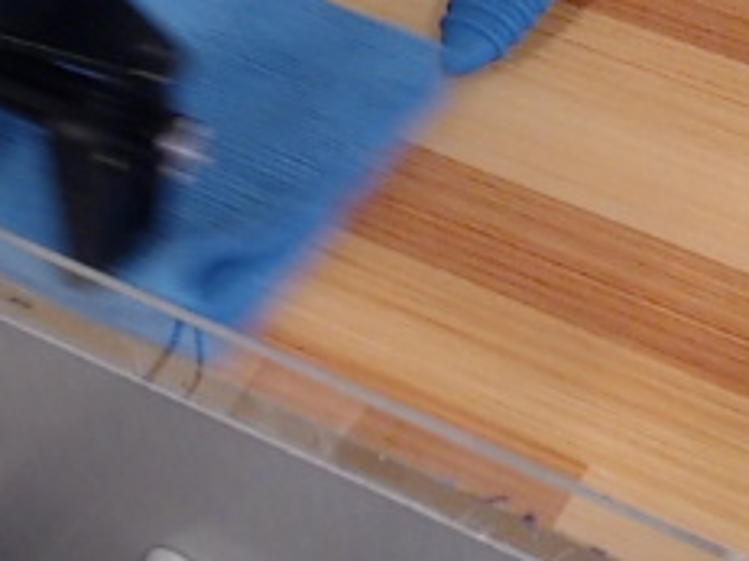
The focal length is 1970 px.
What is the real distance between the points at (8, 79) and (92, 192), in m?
0.035
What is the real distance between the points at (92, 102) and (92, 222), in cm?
2.5
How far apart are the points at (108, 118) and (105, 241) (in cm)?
2.8
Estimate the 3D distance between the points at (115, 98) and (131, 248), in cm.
4.4
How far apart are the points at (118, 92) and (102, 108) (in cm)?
0.5
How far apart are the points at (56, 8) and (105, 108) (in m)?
0.025
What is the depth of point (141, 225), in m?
0.425
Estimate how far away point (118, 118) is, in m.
0.394
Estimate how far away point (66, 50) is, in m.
0.390
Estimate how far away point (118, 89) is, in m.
0.398
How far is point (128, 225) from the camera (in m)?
0.421
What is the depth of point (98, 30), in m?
0.396
